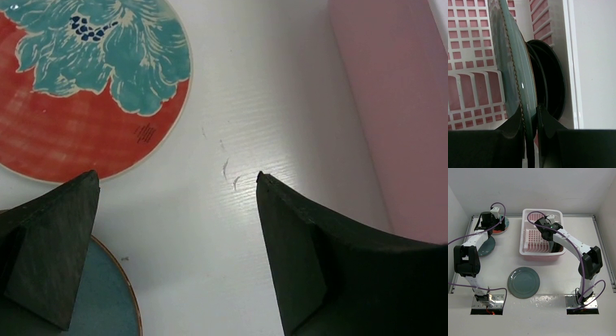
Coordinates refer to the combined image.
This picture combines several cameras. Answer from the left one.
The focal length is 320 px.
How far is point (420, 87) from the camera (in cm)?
20.3
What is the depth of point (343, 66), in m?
0.321
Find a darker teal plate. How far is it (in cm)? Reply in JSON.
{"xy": [111, 298], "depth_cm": 26.6}
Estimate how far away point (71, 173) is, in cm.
28.0
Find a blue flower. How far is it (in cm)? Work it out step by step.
Pixel: (91, 47)
Opposite edges: (4, 13), (188, 53)
Apparent size = √((188 − 4)² + (53 − 13)²) = 188 px
True size ≈ 18.3 cm
Distance = focal length × true size / apparent size = 320 × 18.3 / 188 = 31.1 cm
